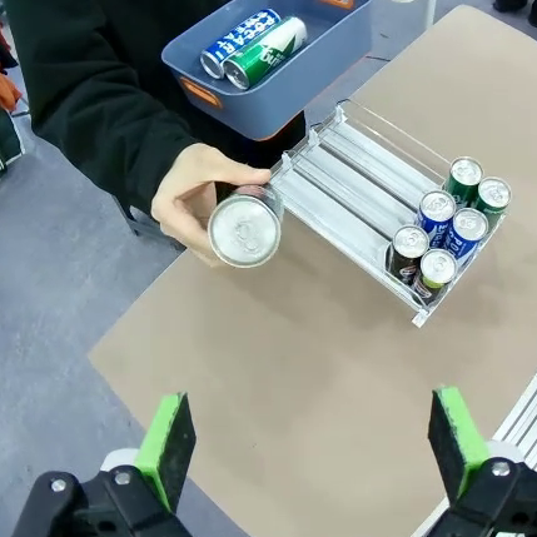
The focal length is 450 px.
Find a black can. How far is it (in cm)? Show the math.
Location: (408, 245)
Endpoints: (391, 245), (419, 258)
Span in the image = √((419 − 391)² + (258 − 245)²) = 31 px
Actual span ≈ 4.4 cm
Depth = focal length × actual span / span in the image = 450 × 4.4 / 31 = 63.9 cm
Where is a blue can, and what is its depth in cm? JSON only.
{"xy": [264, 20], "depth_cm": 59.8}
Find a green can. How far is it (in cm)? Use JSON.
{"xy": [273, 49], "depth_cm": 58.7}
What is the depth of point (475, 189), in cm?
64.4
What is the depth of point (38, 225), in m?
1.869
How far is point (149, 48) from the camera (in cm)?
59.6
